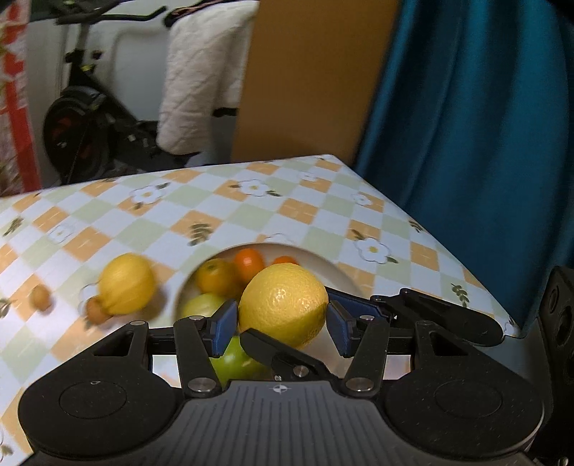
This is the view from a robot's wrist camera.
The distance from the camera to point column 379, row 131 is 58.3 centimetres.
The estimated depth of point column 487, row 334 from the camera is 12.1 centimetres.
The distance from the camera to point column 306, row 127 exceeds that to point column 401, row 264 by 24.8 centimetres.
